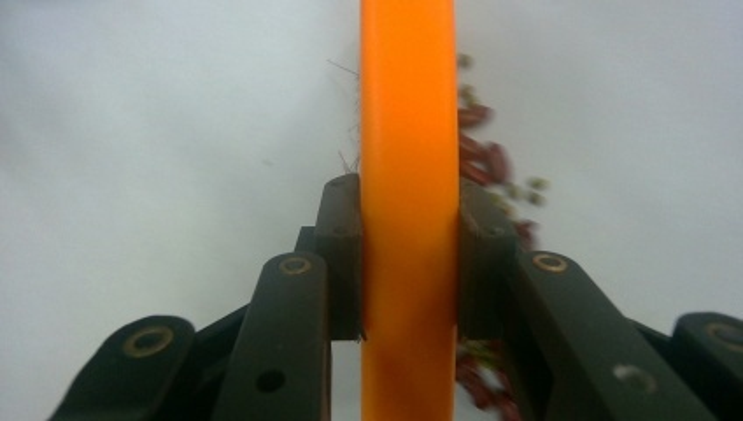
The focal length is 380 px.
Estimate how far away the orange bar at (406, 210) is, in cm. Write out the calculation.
True size ≈ 2.0 cm
Opposite edges: (361, 210), (456, 210)
Size in pixels = 456 - 361 = 95 px
Depth = focal length * true size / size in pixels = 380 * 2.0 / 95 = 8.0 cm
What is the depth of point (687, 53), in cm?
13.3
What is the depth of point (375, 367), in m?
0.080
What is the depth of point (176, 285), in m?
0.170
